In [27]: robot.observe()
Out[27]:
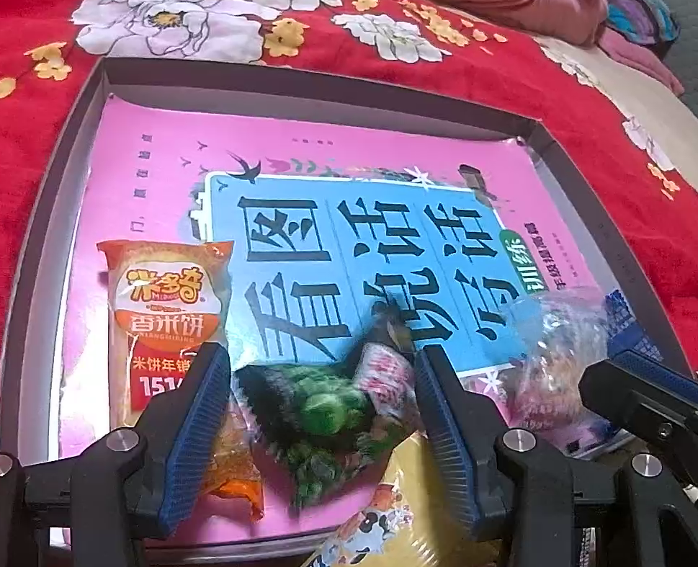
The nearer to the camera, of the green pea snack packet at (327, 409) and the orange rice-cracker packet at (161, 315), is the green pea snack packet.
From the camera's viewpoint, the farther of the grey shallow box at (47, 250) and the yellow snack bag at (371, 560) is the grey shallow box.
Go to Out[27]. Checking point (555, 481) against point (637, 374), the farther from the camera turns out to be point (637, 374).
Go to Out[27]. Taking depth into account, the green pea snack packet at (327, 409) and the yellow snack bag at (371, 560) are 4.0 centimeters apart.
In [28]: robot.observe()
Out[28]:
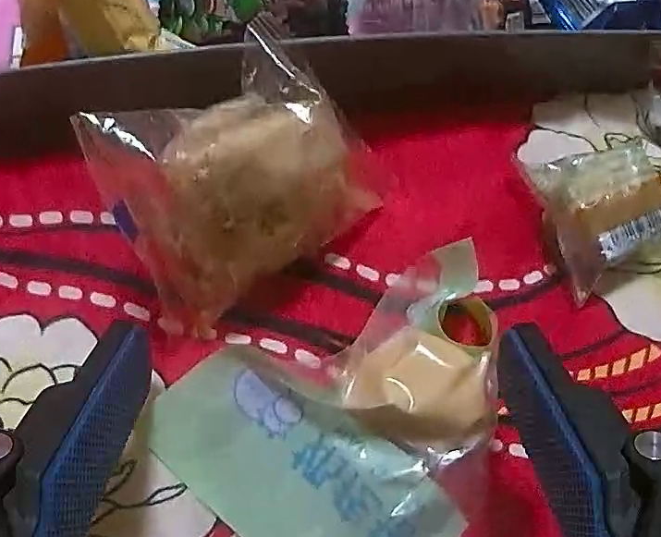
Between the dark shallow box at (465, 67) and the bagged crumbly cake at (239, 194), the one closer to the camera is the bagged crumbly cake.
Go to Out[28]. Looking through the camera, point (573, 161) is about 16.6 centimeters away.
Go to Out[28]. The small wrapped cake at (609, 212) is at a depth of 15.5 centimeters.
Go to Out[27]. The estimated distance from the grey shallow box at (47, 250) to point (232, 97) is 14.2 centimeters.
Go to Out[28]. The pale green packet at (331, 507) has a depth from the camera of 12.8 centimeters.
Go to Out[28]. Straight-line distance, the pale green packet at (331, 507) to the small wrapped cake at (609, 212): 11.3 centimeters.
